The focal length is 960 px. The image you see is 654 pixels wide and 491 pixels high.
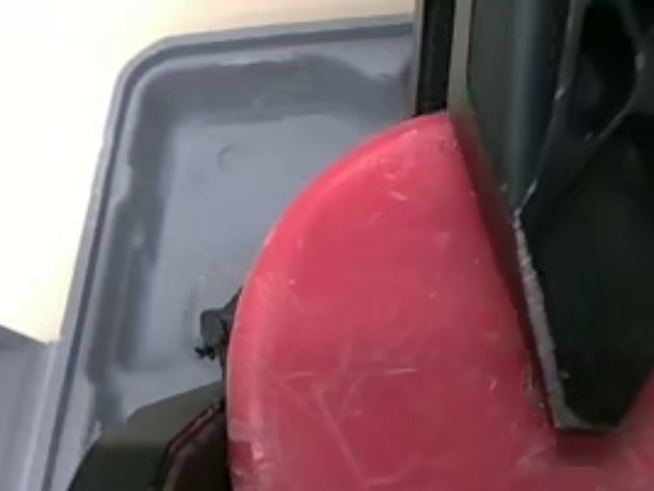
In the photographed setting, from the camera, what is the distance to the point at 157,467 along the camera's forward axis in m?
0.078

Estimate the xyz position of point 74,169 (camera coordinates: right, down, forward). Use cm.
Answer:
(-6.0, -1.8, 24.4)

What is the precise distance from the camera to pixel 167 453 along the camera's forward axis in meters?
0.080

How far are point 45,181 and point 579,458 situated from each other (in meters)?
0.190

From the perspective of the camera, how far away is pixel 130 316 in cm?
20.4

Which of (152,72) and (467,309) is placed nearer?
(467,309)

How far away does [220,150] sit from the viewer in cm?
22.3

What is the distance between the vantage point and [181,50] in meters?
0.230

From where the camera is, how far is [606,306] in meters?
0.070

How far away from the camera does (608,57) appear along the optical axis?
0.222ft

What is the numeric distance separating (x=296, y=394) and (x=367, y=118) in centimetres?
14.1

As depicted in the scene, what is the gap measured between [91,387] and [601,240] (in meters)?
0.143

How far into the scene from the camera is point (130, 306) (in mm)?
206

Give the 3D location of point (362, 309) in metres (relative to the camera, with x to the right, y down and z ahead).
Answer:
(0.003, 0.006, 0.086)

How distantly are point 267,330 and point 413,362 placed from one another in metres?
0.013

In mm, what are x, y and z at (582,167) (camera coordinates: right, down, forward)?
(18, -6, 68)

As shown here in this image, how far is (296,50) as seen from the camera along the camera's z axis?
8.88 inches

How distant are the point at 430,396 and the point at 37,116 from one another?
19.8 centimetres
